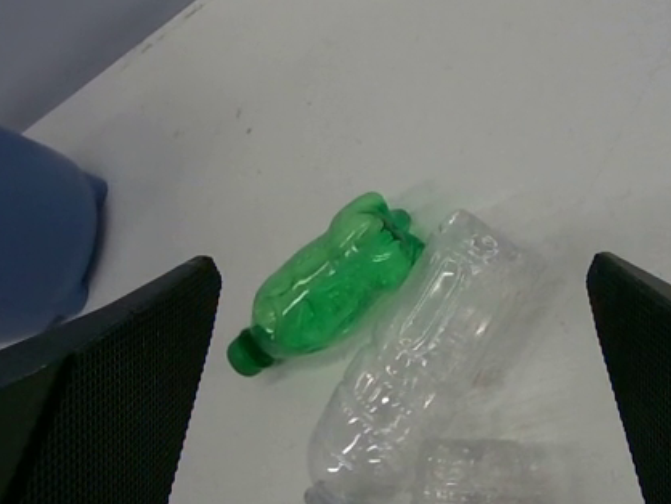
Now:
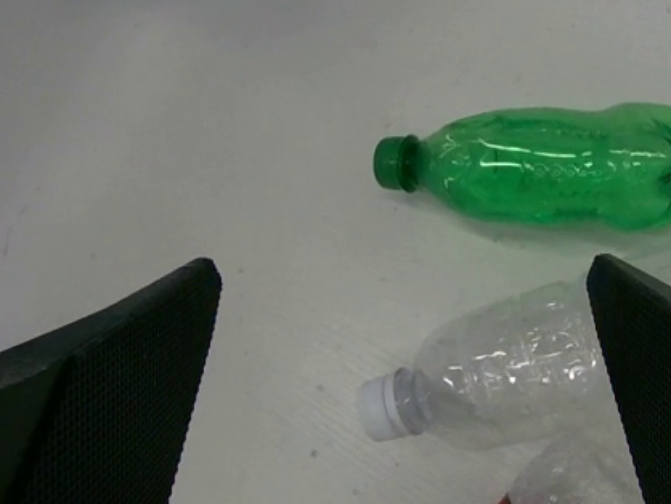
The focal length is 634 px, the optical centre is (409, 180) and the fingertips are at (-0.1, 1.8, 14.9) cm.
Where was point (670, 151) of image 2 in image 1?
[372, 220]
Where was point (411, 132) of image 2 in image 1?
[242, 328]
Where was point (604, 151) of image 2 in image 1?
[337, 250]
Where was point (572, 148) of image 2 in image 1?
[317, 264]
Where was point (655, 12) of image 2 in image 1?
[353, 149]
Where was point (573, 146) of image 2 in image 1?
[317, 262]
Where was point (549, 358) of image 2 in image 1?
[402, 416]
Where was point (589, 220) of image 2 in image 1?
[377, 299]
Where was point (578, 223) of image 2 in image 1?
[374, 306]
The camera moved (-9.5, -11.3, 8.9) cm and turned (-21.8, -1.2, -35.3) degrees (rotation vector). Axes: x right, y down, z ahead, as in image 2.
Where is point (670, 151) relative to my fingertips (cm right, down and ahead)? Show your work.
Match in image 1: (372, 220)
Lens distortion: small
With the camera's turn undone = (372, 220) rotated by (21.8, 1.2, 35.3) degrees = (441, -39)
Parallax in x = 441 - 670 = -229 px
Pixels from centre = 441 - 409 = 32 px
Depth = (focal length × move right - pixels from centre × move ahead) / parallax = (634 × (-9.5) - 32 × 8.9) / (-229) = (-6023 - 284.8) / (-229) = -6307.8 / (-229) = 27.5 cm
Right of the camera = (x - centre x) × depth / focal length = (670 - 409) × 27.5 / 634 = 11.3 cm
Down from the camera = (y - centre y) × depth / focal length = (151 - 180) × 27.5 / 634 = -1.3 cm
Offset = (right, down, depth) - fingertips = (11.3, -1.3, 27.5) - (-0.1, 1.8, 14.9) = (11.4, -3.1, 12.6) cm
Between the fingers? no
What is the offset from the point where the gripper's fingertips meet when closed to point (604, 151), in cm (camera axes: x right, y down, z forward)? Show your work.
Match in image 1: (337, 250)
Lens distortion: small
With the camera's turn undone = (337, 250) rotated by (21.8, 1.2, 35.3) degrees = (394, -34)
Parallax in x = 394 - 604 = -210 px
Pixels from centre = 394 - 409 = -15 px
Depth = (focal length × move right - pixels from centre × move ahead) / parallax = (634 × (-9.5) - (-15) × 8.9) / (-210) = (-6023 - (-133.5)) / (-210) = -5889.5 / (-210) = 28.0 cm
Right of the camera = (x - centre x) × depth / focal length = (604 - 409) × 28.0 / 634 = 8.6 cm
Down from the camera = (y - centre y) × depth / focal length = (151 - 180) × 28.0 / 634 = -1.3 cm
Offset = (right, down, depth) - fingertips = (8.6, -1.3, 28.0) - (-0.1, 1.8, 14.9) = (8.7, -3.1, 13.1) cm
Between the fingers? no
